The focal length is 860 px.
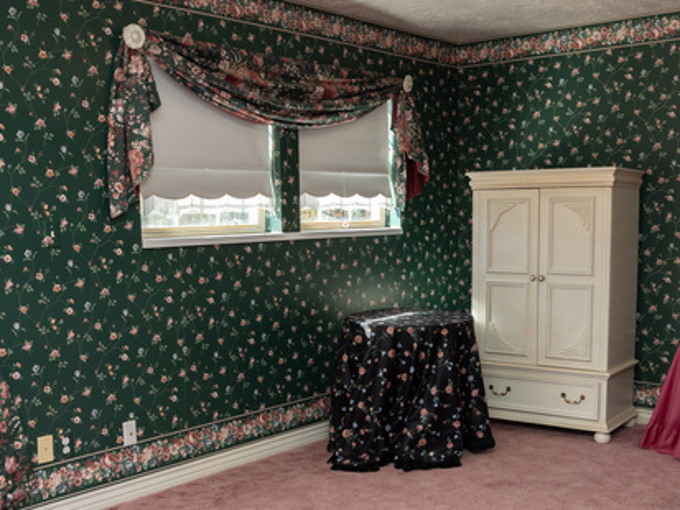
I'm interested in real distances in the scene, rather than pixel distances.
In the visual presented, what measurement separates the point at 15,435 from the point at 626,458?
3.06 meters

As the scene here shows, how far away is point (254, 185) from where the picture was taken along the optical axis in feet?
15.6

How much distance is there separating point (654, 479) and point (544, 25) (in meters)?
2.78

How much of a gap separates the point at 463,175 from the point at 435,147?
1.11 ft

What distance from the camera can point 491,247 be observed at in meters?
5.32

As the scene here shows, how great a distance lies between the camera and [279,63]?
4749mm

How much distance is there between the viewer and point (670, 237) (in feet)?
16.9

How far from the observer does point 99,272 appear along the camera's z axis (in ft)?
13.0

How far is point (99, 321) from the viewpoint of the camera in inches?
155

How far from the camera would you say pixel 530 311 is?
5.15 meters

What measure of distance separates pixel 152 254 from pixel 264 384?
992 millimetres

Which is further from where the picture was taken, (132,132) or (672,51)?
(672,51)

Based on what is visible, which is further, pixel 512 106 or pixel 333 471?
pixel 512 106

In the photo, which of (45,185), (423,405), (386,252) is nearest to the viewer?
(45,185)

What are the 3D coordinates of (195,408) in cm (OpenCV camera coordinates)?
(-72, 78, 433)

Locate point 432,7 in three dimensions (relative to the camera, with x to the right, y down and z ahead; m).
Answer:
(0.51, -1.34, 4.86)

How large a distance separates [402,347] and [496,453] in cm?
82

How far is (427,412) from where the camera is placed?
4.52m

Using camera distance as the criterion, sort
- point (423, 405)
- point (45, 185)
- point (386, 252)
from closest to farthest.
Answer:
point (45, 185) → point (423, 405) → point (386, 252)

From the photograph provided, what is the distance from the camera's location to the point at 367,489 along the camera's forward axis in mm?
4126

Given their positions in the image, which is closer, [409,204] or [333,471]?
[333,471]

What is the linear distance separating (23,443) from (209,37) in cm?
215

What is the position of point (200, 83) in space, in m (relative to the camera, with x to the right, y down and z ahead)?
(-0.67, -0.82, 4.31)
